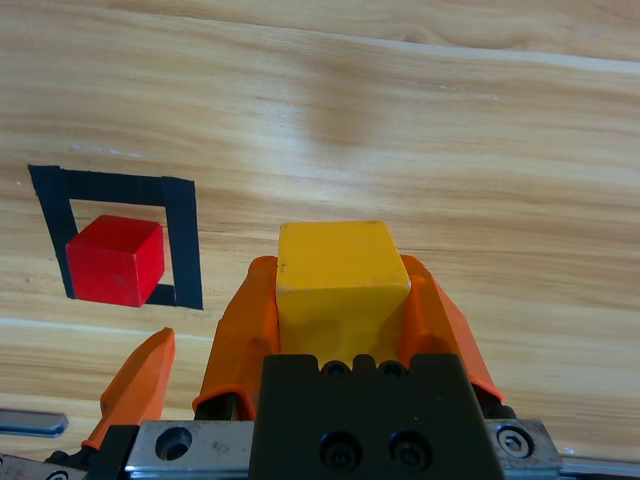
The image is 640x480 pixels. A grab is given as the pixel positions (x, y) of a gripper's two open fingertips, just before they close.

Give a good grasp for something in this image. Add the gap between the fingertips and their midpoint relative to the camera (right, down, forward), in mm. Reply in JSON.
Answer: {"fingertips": [[59, 232], [192, 277]], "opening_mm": 87, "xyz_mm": [-126, 5, 255]}

